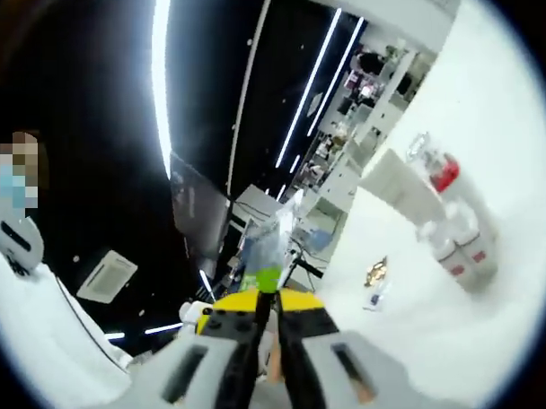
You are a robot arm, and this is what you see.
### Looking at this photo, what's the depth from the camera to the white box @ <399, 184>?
The camera is 16.2 centimeters from the white box @ <399, 184>.

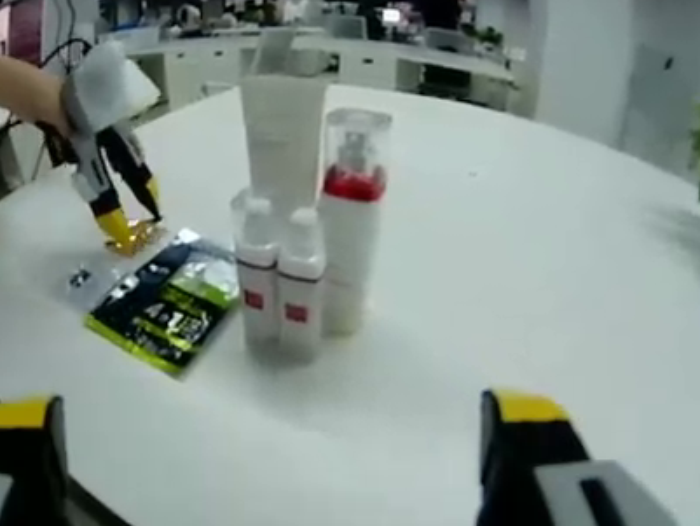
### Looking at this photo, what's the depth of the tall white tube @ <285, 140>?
The camera is 21.9 centimeters from the tall white tube @ <285, 140>.

